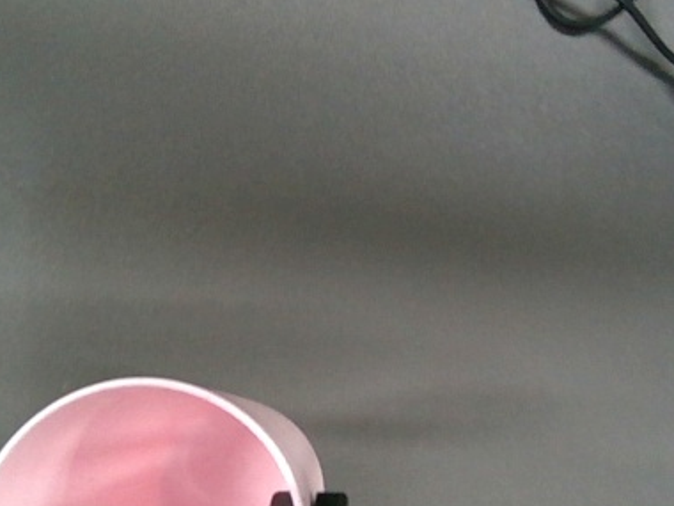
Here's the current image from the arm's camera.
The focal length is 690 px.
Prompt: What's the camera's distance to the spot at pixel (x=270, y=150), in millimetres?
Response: 296

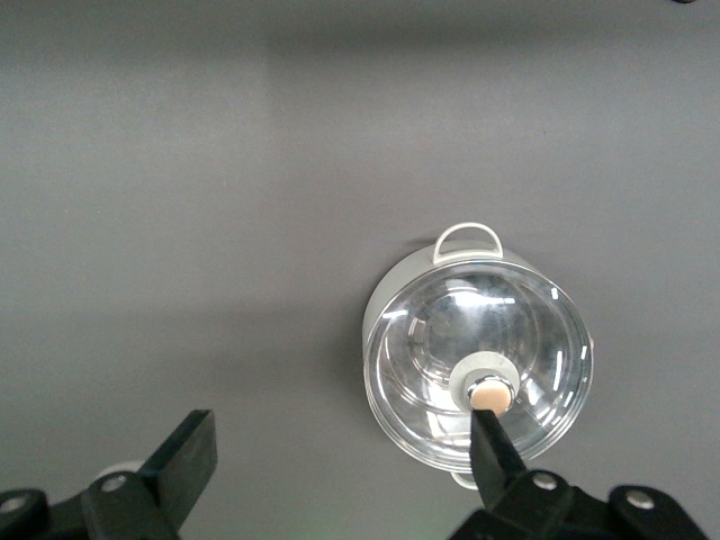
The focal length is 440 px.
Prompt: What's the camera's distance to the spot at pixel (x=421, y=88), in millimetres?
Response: 527

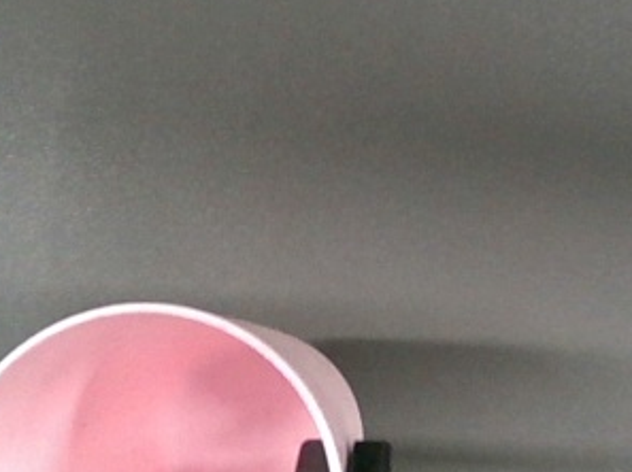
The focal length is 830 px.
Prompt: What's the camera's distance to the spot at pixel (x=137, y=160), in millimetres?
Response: 255

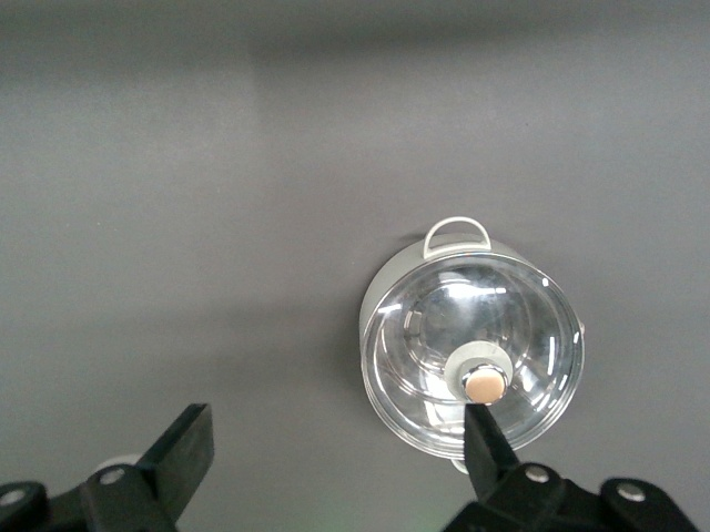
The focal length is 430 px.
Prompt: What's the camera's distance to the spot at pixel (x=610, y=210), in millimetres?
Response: 558

